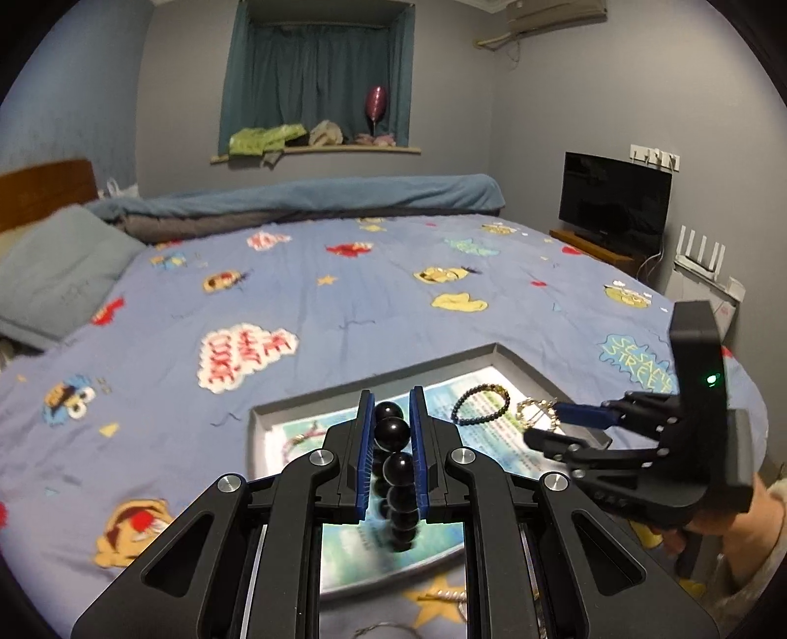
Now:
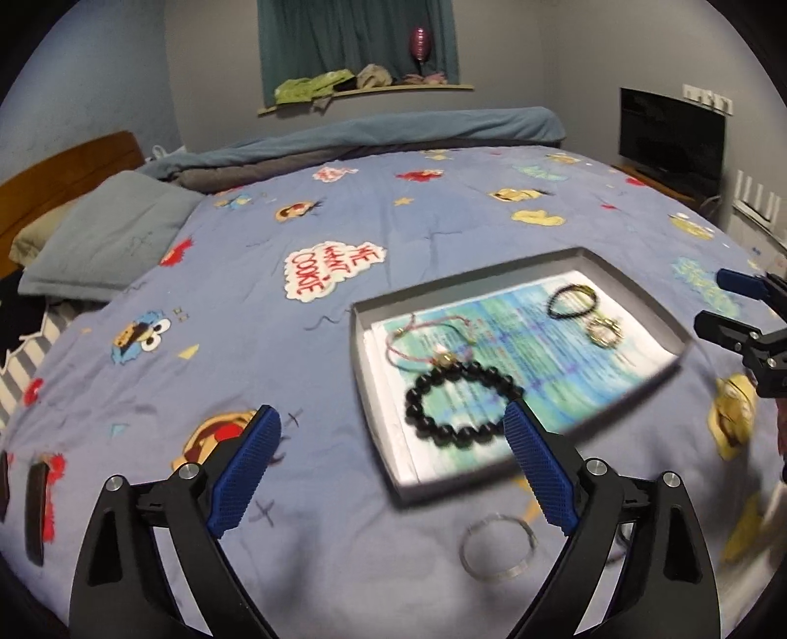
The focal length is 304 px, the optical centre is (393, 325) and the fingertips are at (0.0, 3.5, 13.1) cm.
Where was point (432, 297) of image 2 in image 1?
[334, 401]
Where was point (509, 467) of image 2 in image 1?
[396, 582]
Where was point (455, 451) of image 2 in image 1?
[342, 563]
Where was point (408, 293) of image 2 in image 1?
[310, 397]
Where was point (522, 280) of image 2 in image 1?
[429, 381]
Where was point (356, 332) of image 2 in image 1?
[255, 436]
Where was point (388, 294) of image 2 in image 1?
[288, 399]
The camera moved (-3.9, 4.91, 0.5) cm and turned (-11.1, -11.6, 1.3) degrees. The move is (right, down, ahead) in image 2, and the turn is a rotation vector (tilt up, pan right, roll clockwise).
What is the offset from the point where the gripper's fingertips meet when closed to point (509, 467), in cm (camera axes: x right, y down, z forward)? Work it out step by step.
Same point in image 1: (396, 582)
Lens distortion: too large to triangulate
Depth ≈ 17.7 cm
Right of the camera ≈ 7.8 cm
Down from the camera ≈ 9.6 cm
Offset = (right, down, depth) - fingertips = (7.8, 9.6, 17.7) - (0.0, 3.5, 13.1) = (7.8, 6.1, 4.6) cm
Between the fingers? no
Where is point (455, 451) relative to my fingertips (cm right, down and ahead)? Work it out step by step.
Same point in image 1: (342, 563)
Lens distortion: too large to triangulate
Depth ≈ 19.6 cm
Right of the camera ≈ 4.4 cm
Down from the camera ≈ 8.9 cm
Offset = (right, down, depth) - fingertips = (4.4, 8.9, 19.6) - (0.0, 3.5, 13.1) = (4.4, 5.4, 6.5) cm
Between the fingers? no
